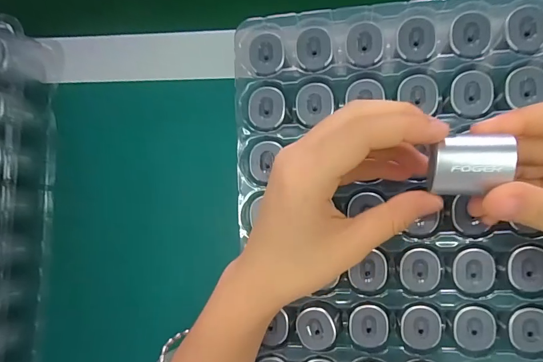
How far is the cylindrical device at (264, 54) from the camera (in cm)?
26.4
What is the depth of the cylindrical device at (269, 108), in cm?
26.6
